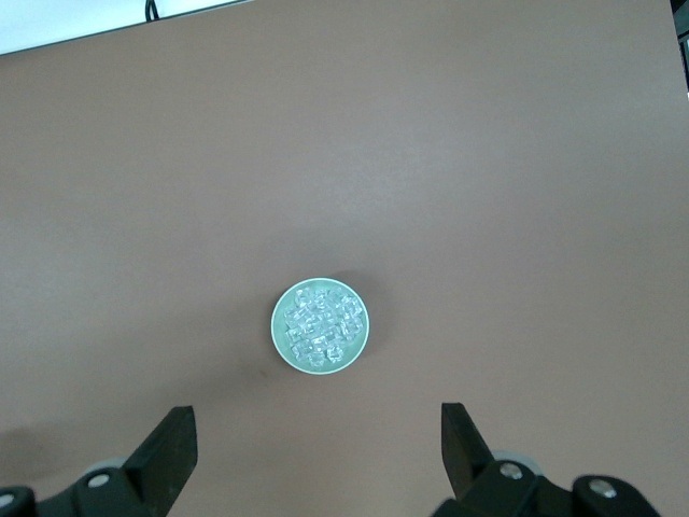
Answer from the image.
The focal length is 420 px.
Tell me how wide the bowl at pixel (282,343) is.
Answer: Around 5.4 inches across.
